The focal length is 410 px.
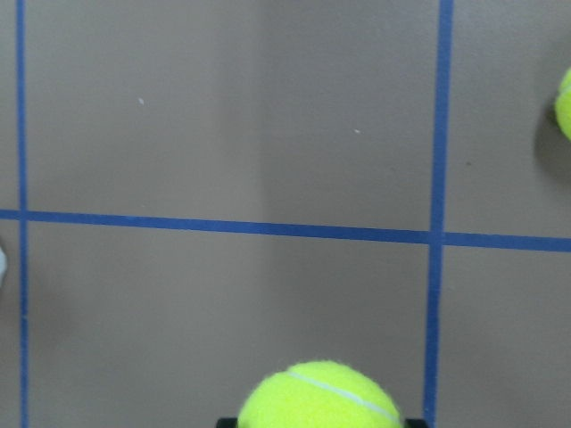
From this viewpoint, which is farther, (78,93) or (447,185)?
(78,93)

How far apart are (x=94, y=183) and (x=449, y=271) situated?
0.327 meters

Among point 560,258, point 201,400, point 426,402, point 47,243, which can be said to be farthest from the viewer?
point 47,243

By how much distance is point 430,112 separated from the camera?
12.44 inches

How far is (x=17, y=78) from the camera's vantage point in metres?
0.413

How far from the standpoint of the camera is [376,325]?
0.332 metres

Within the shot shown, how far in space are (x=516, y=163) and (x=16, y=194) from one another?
45.9 centimetres

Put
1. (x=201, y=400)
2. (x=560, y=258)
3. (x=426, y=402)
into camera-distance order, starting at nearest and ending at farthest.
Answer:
(x=560, y=258) → (x=426, y=402) → (x=201, y=400)

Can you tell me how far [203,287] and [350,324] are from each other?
0.435ft

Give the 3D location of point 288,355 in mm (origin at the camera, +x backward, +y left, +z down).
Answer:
(-352, -2, 122)

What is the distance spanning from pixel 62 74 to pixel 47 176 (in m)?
0.100

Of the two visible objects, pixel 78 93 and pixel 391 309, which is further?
pixel 78 93

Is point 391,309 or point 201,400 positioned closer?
point 391,309

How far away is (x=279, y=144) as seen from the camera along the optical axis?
347 millimetres

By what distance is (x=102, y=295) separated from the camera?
1.301 ft

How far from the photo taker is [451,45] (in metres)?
0.310

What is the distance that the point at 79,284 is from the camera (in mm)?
402

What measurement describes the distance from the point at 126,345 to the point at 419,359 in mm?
266

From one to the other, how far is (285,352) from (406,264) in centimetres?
12.7

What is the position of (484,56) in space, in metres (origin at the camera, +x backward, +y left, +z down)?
(-0.305, -0.147, -0.116)

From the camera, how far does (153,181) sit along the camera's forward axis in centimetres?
37.8

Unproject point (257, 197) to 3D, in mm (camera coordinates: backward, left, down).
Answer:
(-354, 24, -13)

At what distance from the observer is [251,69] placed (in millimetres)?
351
